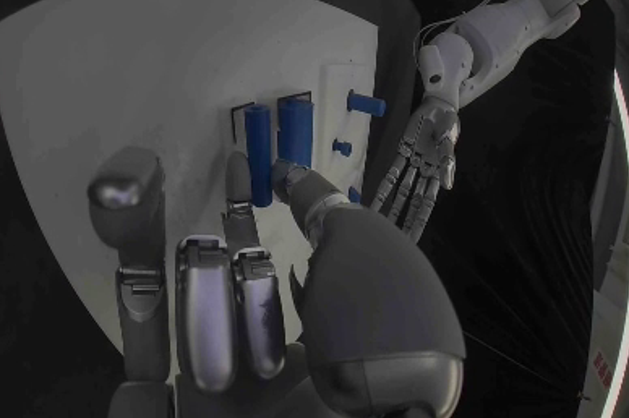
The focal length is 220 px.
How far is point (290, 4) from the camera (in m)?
0.142
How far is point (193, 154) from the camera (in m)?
0.125
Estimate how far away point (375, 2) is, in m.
0.247
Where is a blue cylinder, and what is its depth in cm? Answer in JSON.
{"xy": [295, 115], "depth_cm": 14.2}
